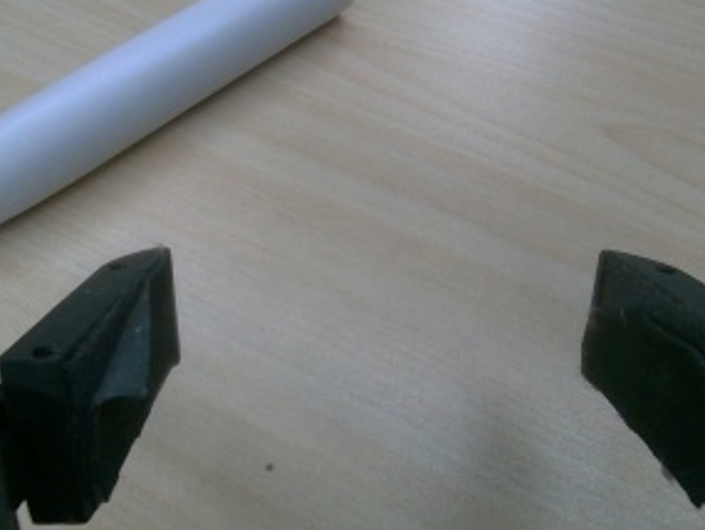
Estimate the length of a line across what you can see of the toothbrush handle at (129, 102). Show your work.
Actual span: about 2.5 cm
Edges: (102, 56), (148, 133)
Span in pixels = sqrt((148 - 102)^2 + (133 - 56)^2) = 90 px
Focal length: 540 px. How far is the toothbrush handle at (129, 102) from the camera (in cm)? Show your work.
Distance from the camera = focal length * actual span / span in pixels = 540 * 2.5 / 90 = 15.0 cm
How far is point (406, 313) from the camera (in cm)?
14.1
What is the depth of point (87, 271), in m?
0.149
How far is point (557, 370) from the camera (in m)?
0.133
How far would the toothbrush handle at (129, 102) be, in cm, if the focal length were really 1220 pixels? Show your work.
Distance from the camera = focal length * actual span / span in pixels = 1220 * 2.5 / 90 = 33.9 cm
